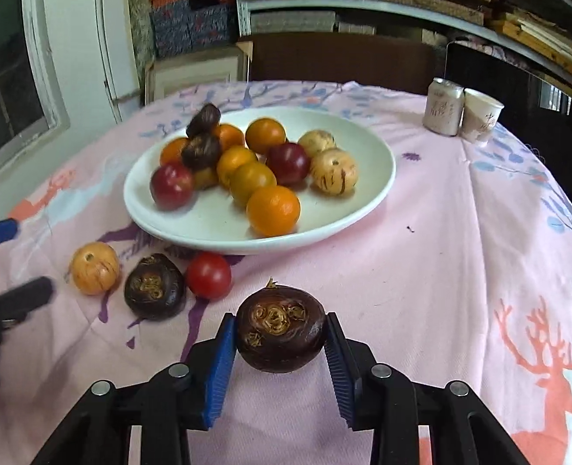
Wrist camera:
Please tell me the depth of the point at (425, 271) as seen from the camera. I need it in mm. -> 173 millimetres
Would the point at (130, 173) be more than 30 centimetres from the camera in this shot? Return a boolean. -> false
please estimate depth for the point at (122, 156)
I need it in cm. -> 33.6 centimetres
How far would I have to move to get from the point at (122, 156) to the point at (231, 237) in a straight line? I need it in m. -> 0.274 metres
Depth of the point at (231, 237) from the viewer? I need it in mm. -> 196 millimetres
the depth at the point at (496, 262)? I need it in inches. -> 6.7 inches
